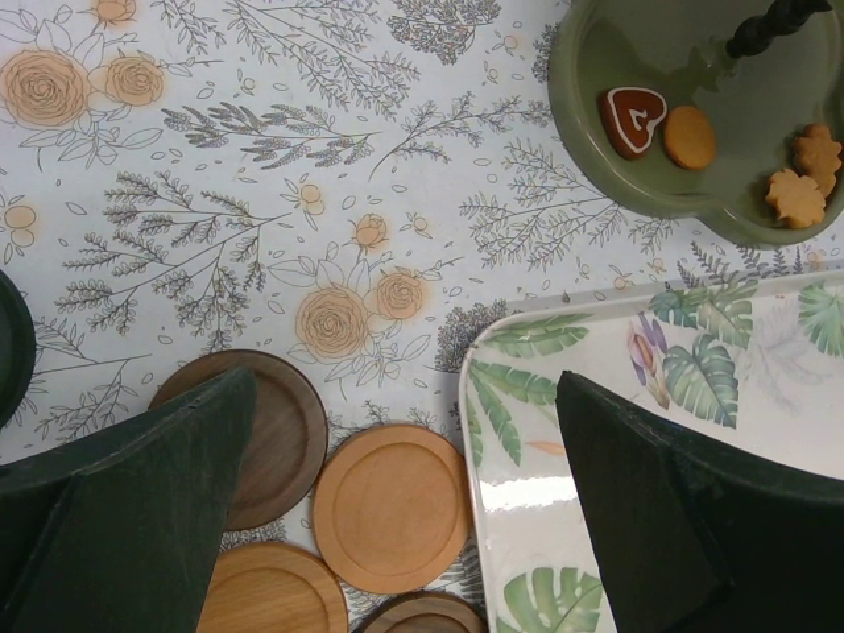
> where's the star-shaped orange biscuit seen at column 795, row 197 relative to the fingertips? xyz in cm, axes x right, y down, z forward
(26.8, -10.4, 20.5)
